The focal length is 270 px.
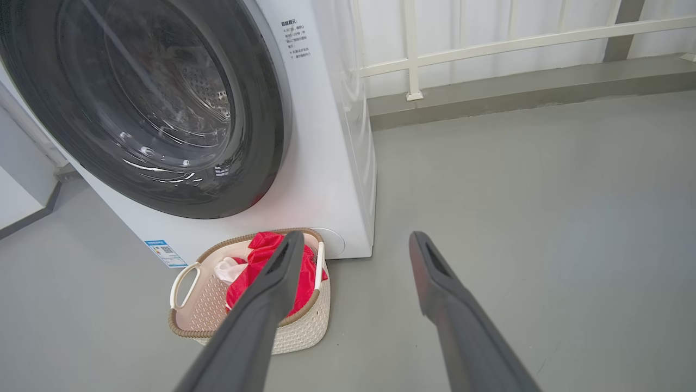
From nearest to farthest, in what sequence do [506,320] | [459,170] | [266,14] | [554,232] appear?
[266,14] < [506,320] < [554,232] < [459,170]

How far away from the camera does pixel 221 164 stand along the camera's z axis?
510mm

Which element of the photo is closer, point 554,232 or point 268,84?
point 268,84

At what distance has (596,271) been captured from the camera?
0.463 metres

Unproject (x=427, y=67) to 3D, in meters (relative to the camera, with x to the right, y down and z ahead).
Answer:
(0.363, -0.577, 1.210)

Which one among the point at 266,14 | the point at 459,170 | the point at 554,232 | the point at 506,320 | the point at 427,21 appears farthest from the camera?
the point at 427,21

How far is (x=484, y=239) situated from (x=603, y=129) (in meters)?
0.600

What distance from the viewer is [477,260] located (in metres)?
0.550

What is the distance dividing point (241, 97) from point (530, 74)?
4.071 ft

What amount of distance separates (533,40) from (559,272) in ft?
3.329

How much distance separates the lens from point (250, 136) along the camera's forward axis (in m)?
0.445

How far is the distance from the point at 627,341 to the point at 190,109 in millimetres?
823

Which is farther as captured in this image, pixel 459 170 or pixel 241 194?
pixel 459 170

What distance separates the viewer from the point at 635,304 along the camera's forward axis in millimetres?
403

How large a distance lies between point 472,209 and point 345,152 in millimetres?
396

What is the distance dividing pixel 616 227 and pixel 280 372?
0.713 m

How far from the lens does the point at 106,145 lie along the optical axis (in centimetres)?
51.5

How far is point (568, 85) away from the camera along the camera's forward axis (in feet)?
3.170

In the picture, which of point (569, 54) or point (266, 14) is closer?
point (266, 14)

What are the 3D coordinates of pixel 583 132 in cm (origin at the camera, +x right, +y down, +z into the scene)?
(73.0, -19.2, 80.4)

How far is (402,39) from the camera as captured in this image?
112.0 centimetres

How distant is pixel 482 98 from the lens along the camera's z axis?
1060 mm

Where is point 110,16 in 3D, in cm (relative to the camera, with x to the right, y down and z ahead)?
(-36.2, -27.2, 38.7)
